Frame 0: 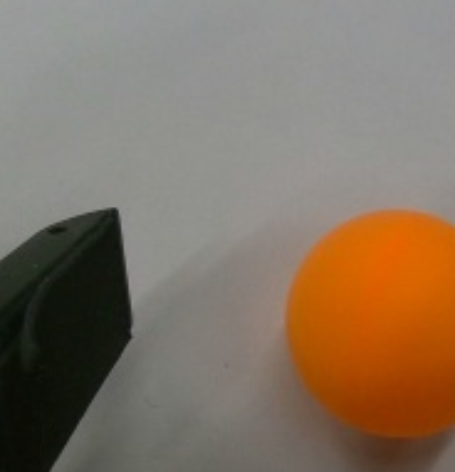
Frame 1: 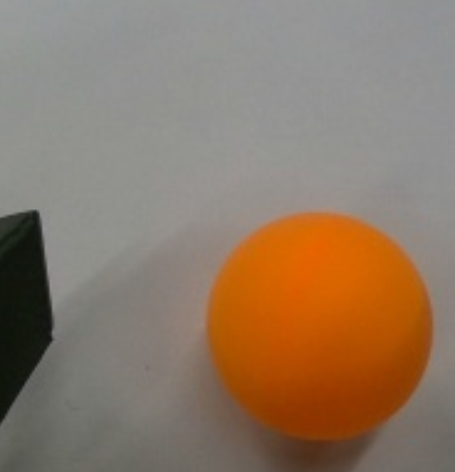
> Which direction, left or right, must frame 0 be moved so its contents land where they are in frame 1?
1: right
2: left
2
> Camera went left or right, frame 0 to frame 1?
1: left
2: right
2
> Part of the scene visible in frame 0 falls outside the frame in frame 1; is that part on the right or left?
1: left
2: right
1
